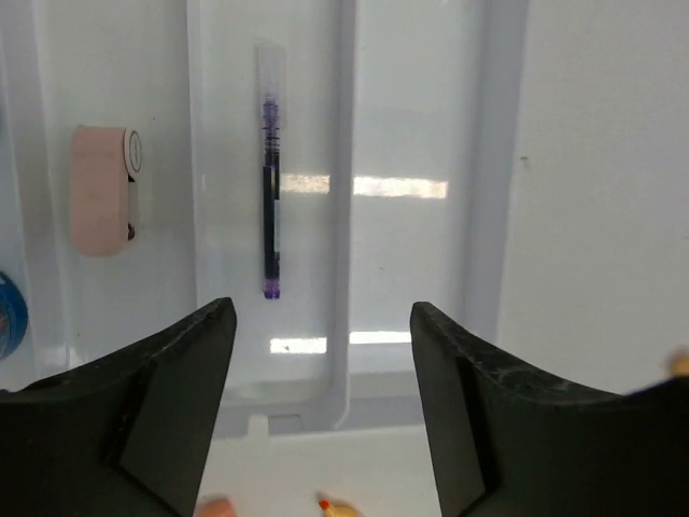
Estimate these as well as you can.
Looking through the camera, the dark pen at (270,206) is about 24.1 cm away.
Point (347,262) is at a depth of 26.0 cm.
By my estimate, point (37,256) is 22.4 cm from the camera.
The dark pen at (270,206) and point (92,123) sit about 10.2 cm from each other.
Point (656,24) and point (328,269) are 26.7 cm apart.
